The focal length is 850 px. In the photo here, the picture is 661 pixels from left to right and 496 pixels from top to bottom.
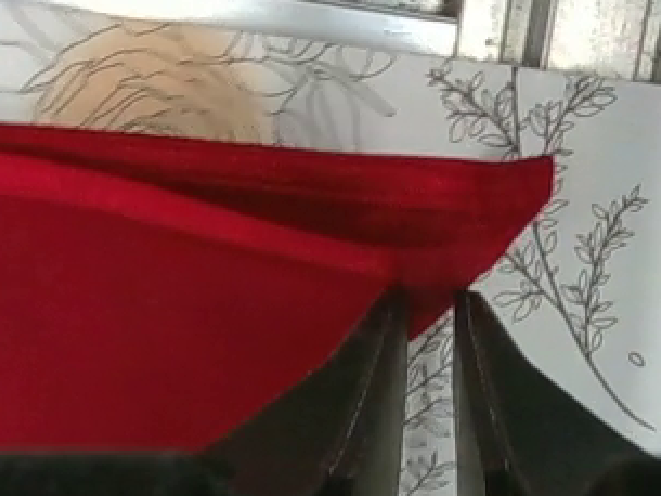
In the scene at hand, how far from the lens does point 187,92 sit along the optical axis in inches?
5.98

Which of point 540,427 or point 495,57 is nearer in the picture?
point 540,427

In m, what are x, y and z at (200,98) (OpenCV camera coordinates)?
(-0.022, -0.026, 0.152)

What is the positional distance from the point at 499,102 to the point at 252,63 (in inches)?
1.79

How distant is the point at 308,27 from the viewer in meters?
0.161

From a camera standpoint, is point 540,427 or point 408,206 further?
point 408,206

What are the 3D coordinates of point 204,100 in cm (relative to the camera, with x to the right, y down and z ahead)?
(-2.2, -2.6, 15.2)

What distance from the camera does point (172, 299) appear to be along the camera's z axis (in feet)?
0.510

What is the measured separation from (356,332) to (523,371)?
0.027 m

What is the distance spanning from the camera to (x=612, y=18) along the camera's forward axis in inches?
6.60

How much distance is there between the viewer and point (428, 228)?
0.493 feet

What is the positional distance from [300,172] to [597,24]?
7.1 cm

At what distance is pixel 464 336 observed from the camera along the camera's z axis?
0.123 meters

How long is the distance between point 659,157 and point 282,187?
73mm

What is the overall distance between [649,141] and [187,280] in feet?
0.296

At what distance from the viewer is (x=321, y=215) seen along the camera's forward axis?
15.1cm

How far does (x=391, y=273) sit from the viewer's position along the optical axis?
15.2 centimetres

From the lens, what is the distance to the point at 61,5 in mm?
152

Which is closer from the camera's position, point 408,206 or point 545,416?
point 545,416

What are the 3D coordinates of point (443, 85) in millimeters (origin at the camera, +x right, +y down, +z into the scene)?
(21, -30, 154)

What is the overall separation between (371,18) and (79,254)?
0.069 m
